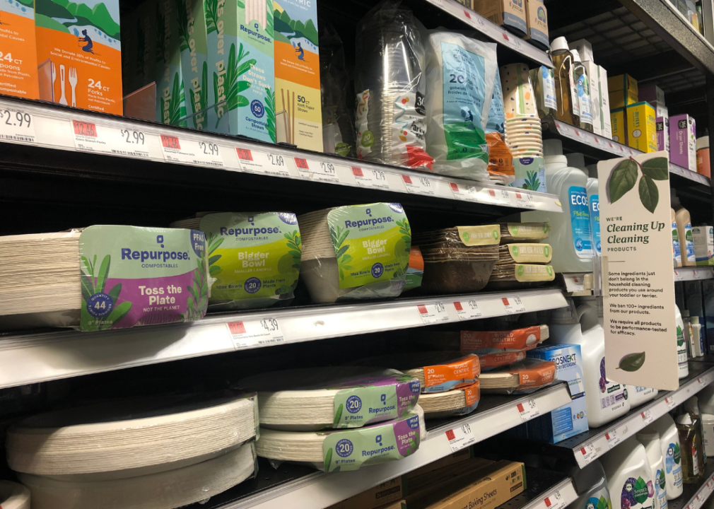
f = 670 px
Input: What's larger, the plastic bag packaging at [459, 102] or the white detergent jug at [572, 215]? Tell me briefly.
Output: bigger is the white detergent jug
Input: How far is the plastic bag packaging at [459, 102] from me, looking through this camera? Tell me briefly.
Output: Close to 107.0cm.
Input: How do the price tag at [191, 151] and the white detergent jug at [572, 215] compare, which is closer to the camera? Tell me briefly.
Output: Closer: the price tag
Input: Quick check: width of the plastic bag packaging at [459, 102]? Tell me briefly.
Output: It's about 12.2cm across.
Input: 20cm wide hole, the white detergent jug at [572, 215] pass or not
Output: Yes.
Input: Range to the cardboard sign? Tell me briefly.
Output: 114.2cm, roughly.
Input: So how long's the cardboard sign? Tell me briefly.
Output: It measures roughly 38.9cm.
